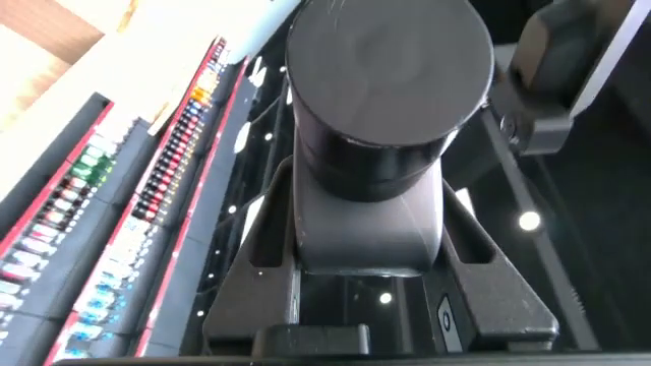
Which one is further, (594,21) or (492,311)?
(594,21)

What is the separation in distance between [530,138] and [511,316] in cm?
15.2

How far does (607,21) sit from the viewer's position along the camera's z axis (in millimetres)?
166

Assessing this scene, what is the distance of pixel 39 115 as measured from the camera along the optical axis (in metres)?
0.525

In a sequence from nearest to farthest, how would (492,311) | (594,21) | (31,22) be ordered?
(492,311) → (594,21) → (31,22)

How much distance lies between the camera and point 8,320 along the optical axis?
1794 millimetres

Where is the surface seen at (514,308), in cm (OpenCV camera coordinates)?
(4.0, 2.7, 7.1)

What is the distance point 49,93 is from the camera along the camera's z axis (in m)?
0.554

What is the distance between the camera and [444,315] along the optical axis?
8.4cm

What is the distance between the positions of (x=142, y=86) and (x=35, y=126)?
41.3cm

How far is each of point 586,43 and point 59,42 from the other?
0.967m

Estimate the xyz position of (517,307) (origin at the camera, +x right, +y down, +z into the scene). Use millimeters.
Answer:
(41, 27, 72)

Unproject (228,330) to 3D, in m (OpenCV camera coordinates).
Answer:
(-0.021, 0.031, 0.070)

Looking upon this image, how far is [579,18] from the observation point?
17.3 centimetres

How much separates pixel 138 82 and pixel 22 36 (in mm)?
235

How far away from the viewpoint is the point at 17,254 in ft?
6.097

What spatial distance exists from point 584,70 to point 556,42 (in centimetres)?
2.5

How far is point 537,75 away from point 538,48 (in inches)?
0.59

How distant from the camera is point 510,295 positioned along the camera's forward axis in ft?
0.242

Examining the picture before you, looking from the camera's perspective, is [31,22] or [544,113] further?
[31,22]

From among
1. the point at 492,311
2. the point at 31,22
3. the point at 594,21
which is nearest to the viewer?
the point at 492,311

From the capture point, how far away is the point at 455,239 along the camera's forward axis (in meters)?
0.089
